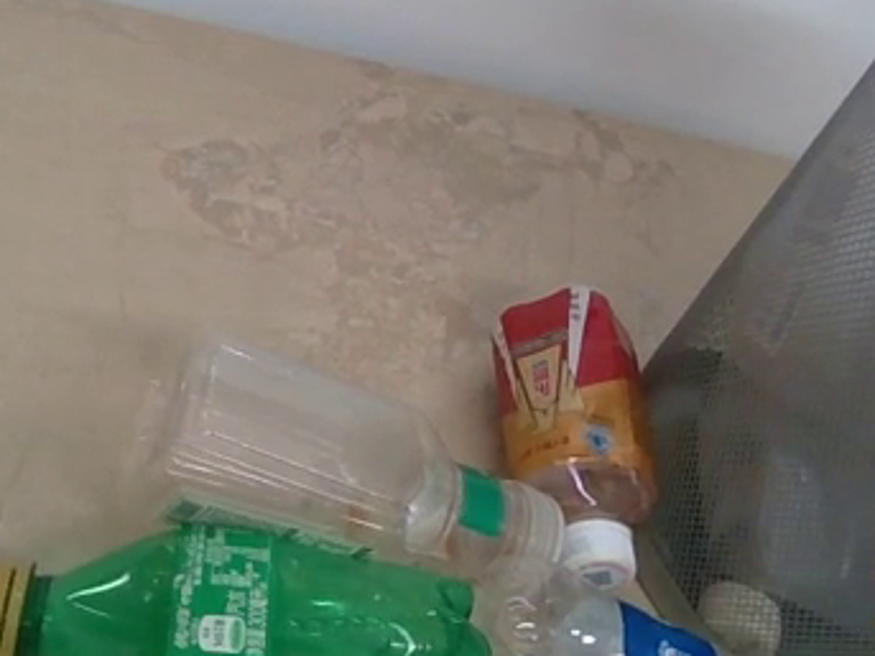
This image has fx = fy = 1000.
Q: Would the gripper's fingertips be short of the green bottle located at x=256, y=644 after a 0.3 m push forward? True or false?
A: False
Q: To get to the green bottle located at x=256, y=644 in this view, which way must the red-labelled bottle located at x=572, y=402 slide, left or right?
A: Left
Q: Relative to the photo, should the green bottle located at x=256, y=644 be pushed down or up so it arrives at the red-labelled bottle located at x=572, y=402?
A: Up
